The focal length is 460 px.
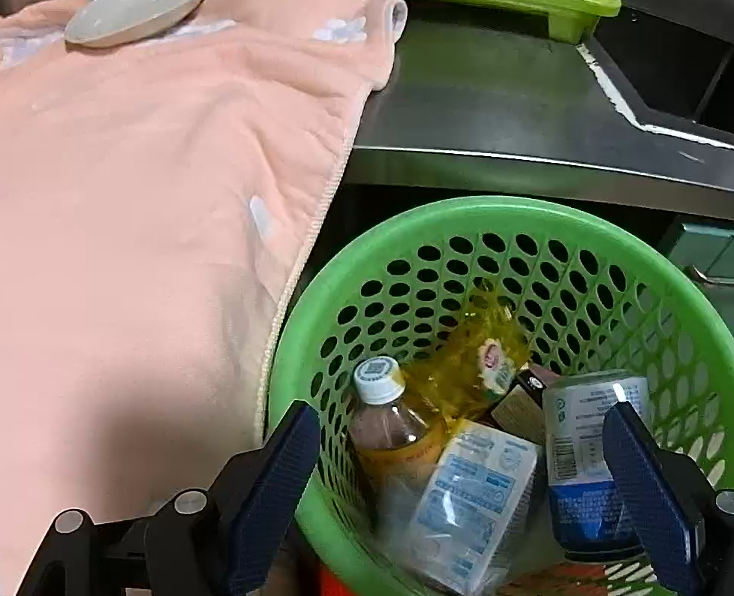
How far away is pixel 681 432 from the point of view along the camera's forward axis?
0.801ft

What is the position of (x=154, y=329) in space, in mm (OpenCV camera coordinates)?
(-93, 14, 186)

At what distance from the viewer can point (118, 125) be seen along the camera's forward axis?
274 millimetres

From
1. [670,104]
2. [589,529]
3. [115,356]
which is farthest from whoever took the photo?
[670,104]

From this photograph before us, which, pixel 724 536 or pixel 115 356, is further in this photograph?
pixel 115 356

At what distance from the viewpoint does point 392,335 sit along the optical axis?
12.98 inches

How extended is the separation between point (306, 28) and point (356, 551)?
37.0 cm

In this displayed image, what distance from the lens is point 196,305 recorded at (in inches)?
7.74

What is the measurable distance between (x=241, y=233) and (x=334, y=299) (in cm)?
6.0

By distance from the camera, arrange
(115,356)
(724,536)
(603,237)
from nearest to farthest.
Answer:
1. (724,536)
2. (115,356)
3. (603,237)

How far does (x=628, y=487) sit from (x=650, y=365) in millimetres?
242

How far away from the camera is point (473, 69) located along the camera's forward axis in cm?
34.0

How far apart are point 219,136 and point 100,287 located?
0.376ft

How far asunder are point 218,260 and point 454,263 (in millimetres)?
166

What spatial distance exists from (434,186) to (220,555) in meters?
0.26

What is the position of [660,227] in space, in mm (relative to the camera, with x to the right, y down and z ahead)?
(244, -60, 331)

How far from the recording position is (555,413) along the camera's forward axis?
0.24 metres

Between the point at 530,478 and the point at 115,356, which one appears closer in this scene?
the point at 115,356

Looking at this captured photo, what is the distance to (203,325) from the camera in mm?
194

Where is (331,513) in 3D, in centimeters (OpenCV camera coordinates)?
(-1.8, 9.0, 18.1)

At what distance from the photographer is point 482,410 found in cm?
28.6

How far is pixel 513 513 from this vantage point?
241mm

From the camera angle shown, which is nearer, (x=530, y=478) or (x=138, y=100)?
(x=530, y=478)
